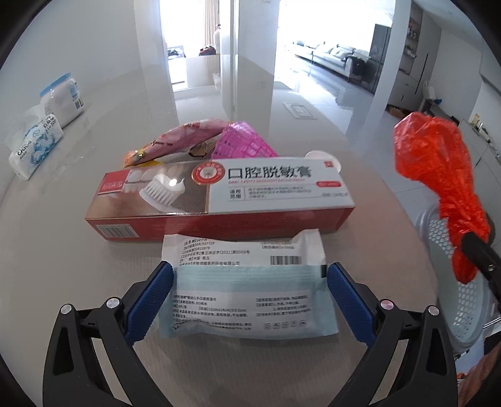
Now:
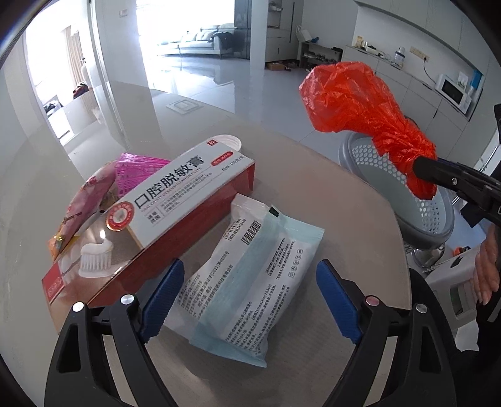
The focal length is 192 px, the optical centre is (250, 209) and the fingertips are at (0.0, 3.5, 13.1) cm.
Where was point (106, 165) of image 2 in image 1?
[214, 119]
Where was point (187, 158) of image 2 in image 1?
[298, 164]
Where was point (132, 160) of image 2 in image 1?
[244, 132]
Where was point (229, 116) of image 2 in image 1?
[342, 140]
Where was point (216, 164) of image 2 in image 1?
[320, 186]
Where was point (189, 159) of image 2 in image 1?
[299, 166]
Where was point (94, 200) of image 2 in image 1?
[188, 141]
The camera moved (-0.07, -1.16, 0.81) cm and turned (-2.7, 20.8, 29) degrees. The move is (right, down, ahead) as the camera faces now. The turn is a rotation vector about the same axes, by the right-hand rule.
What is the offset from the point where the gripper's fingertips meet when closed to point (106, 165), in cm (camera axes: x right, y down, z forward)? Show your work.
Match in image 1: (214, 119)
Lens distortion: too large to triangulate
Depth ≈ 14.3 cm
Right of the camera ≈ -13.9 cm
Down from the camera ≈ -4.3 cm
From the fingertips = (right, down, depth) − fingertips = (-13.9, -4.3, 14.3) − (0.0, 3.5, 13.1) = (-13.9, -7.8, 1.2) cm
Between the fingers? no
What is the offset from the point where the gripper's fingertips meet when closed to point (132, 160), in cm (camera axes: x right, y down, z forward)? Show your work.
Match in image 1: (244, 132)
Lens distortion: too large to triangulate
Depth ≈ 14.6 cm
Right of the camera ≈ -10.7 cm
Down from the camera ≈ -4.5 cm
From the fingertips = (right, down, depth) − fingertips = (-10.7, -4.5, 14.6) − (0.0, 3.5, 13.1) = (-10.7, -8.0, 1.5) cm
Between the fingers? no
